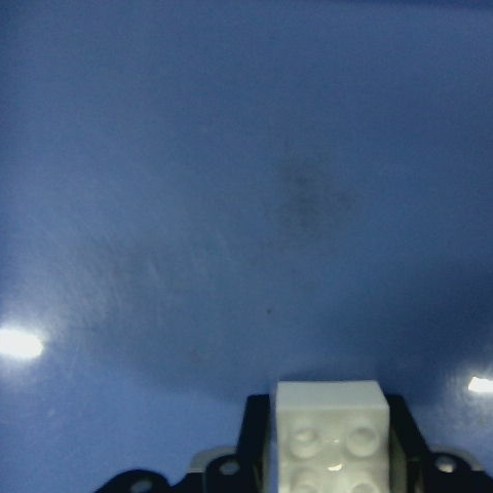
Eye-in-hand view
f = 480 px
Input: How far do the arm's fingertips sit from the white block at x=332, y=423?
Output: It measures 0.8 in.
